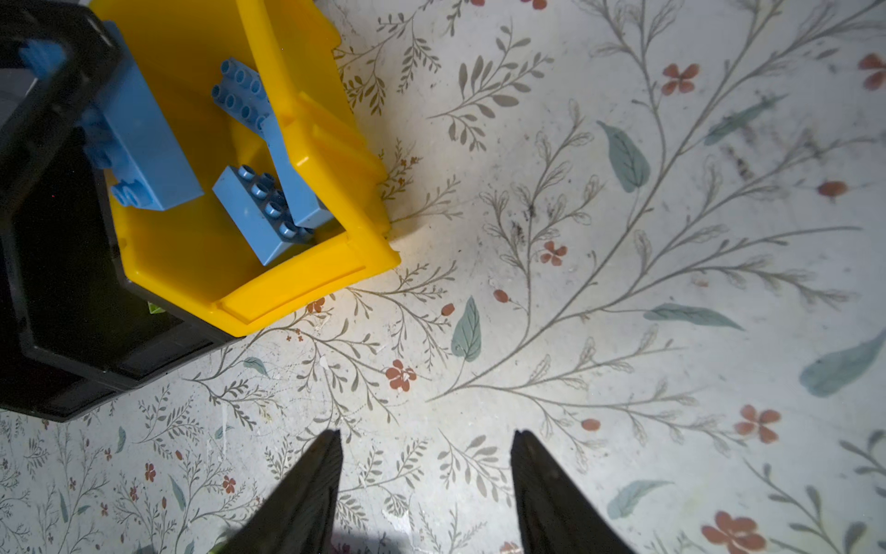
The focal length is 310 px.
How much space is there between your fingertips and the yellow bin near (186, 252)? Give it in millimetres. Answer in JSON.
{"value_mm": 171}
